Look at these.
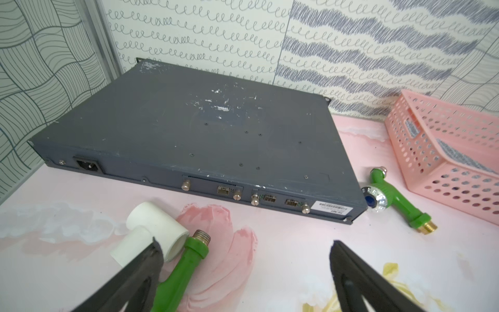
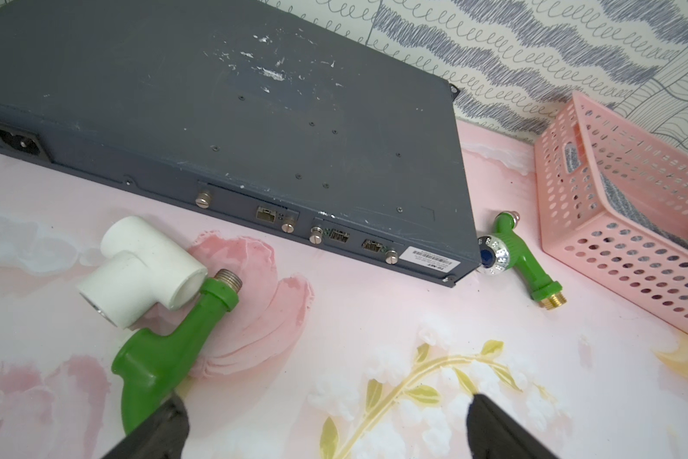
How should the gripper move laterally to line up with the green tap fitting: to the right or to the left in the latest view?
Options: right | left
left
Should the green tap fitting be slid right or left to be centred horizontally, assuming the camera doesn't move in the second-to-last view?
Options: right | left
left
